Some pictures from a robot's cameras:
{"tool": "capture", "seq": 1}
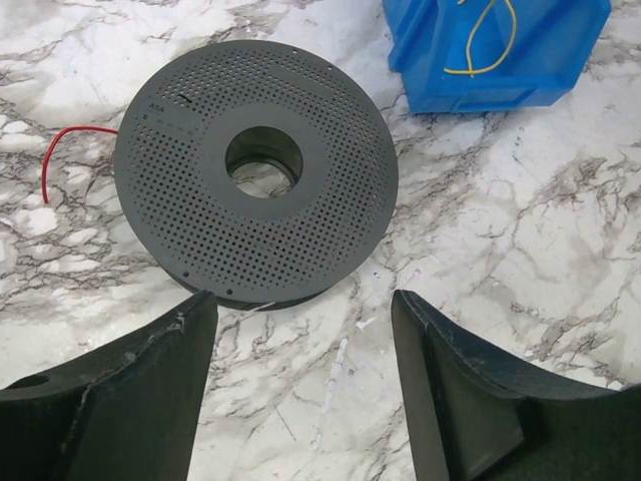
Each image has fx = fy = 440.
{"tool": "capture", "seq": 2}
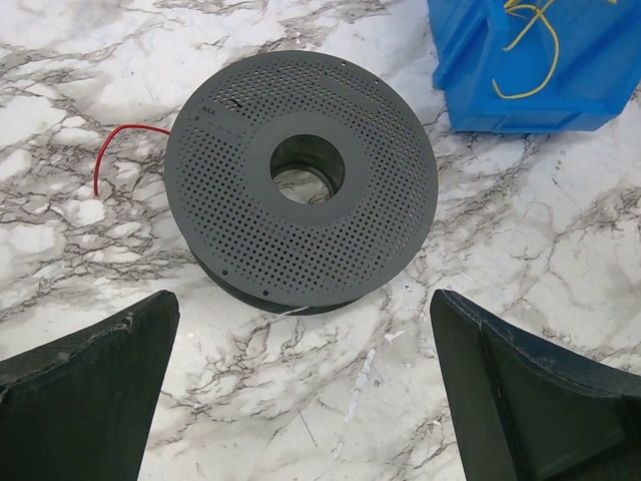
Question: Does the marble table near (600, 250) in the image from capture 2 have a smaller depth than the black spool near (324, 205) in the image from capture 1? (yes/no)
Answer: no

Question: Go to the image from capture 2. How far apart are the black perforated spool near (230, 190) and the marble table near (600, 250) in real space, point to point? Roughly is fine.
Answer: 0.35m

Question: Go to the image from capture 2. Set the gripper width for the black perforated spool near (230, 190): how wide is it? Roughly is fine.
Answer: 0.20m

